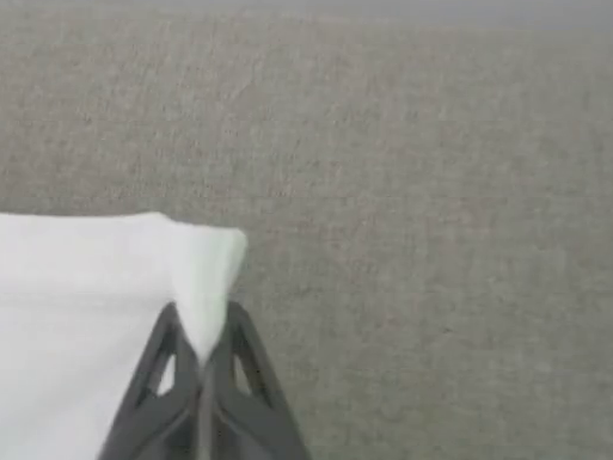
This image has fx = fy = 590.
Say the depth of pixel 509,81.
7.6 inches.
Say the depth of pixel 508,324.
6.5 inches.
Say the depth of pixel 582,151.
7.6 inches.
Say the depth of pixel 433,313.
6.4 inches.
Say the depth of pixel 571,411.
6.1 inches.
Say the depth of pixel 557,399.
6.1 inches.
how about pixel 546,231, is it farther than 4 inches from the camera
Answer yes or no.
Yes.
